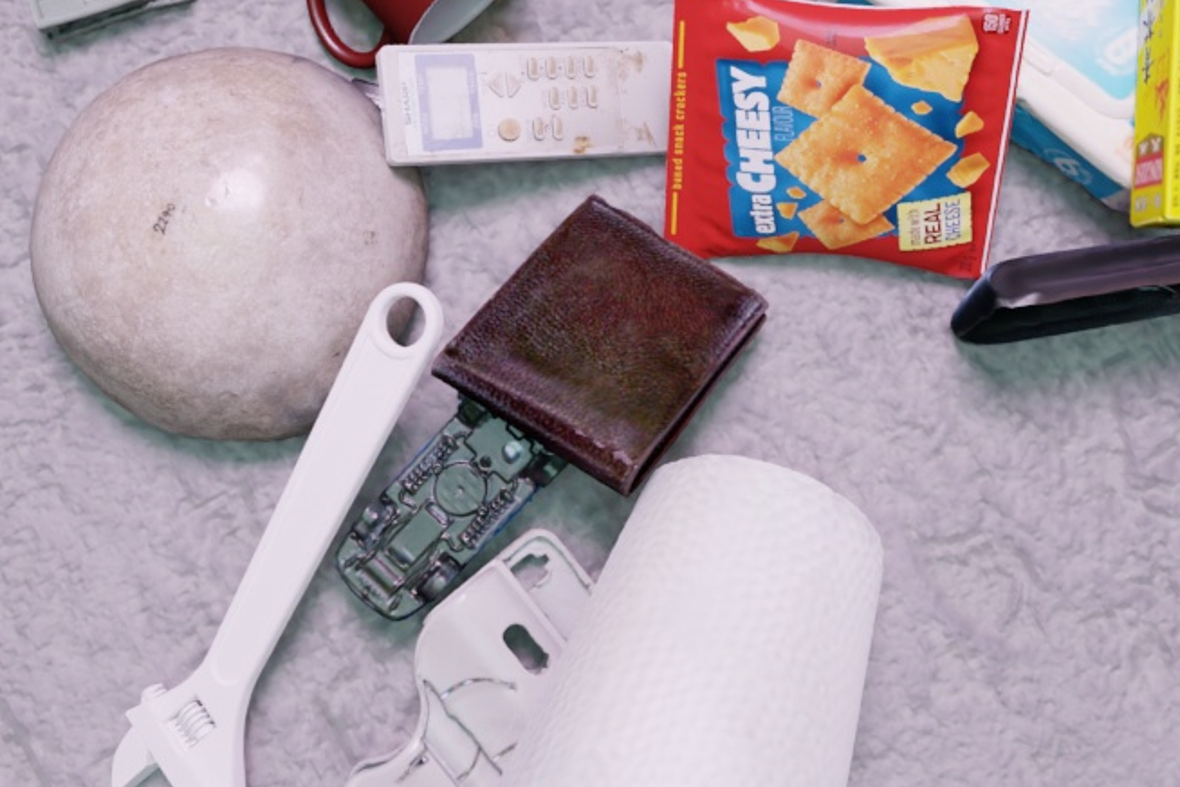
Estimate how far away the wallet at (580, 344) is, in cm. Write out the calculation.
Edges: (678, 246), (529, 438)
Physical span across the view ≈ 10.4 cm
Span in the image = sqrt((678 - 529)^2 + (438 - 246)^2) = 243 px
Focal length ≈ 1660 px
Depth = focal length * physical span / span in the image = 1660 * 10.4 / 243 = 71.0 cm
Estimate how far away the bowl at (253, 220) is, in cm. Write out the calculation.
Edges: (30, 242), (429, 242)
Physical span across the view ≈ 17.0 cm
Span in the image = 429 - 30 = 399 px
Depth = focal length * physical span / span in the image = 1660 * 17.0 / 399 = 70.7 cm
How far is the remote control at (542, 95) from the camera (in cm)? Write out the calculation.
Edges: (378, 105), (669, 101)
Physical span across the view ≈ 12.7 cm
Span in the image = sqrt((669 - 378)^2 + (105 - 101)^2) = 291 px
Depth = focal length * physical span / span in the image = 1660 * 12.7 / 291 = 72.4 cm
